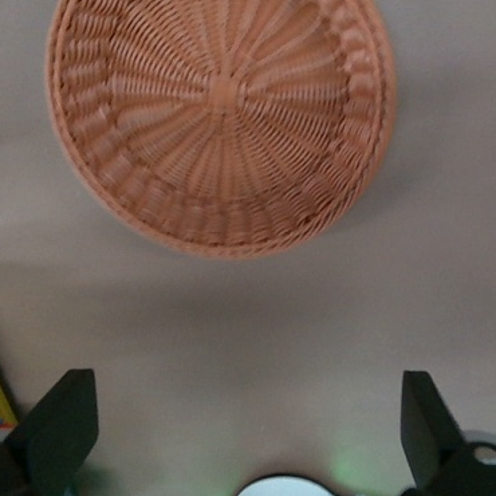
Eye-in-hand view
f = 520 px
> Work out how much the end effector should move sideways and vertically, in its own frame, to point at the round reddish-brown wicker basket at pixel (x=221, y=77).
1.9 in to the left / 4.8 in up
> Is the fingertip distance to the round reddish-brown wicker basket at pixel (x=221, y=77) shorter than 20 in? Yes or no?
yes
